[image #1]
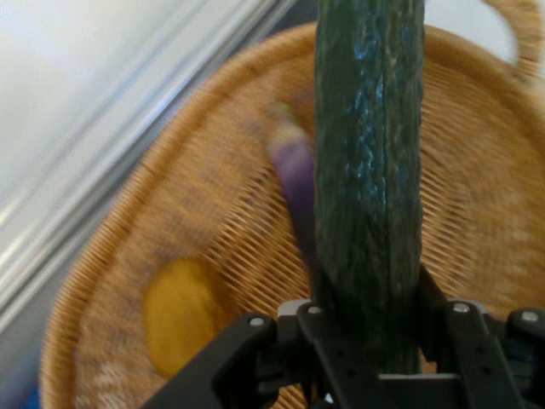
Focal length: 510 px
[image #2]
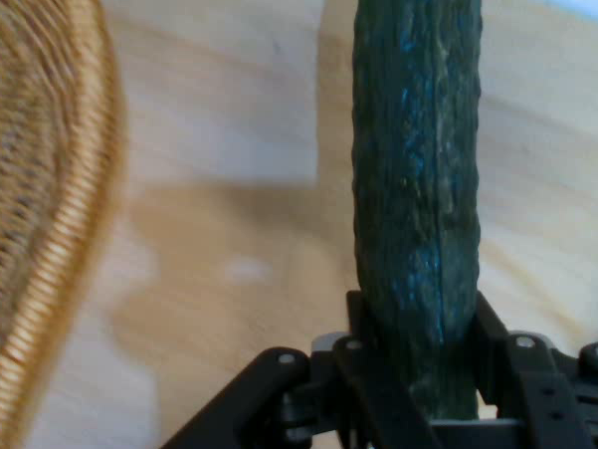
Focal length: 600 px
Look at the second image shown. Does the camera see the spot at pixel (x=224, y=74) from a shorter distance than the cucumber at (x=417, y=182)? No.
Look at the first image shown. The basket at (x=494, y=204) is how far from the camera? 35.1cm.
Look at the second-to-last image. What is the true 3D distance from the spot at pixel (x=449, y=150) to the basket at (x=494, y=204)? 4.8cm.
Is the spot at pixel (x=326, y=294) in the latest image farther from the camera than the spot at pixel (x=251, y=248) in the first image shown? No.
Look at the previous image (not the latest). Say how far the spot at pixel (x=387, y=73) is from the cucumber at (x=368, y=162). 2.5cm.
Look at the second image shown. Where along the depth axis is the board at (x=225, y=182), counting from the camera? 25.3cm.
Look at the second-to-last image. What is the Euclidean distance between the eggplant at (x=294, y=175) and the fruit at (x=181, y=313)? 12.0cm.
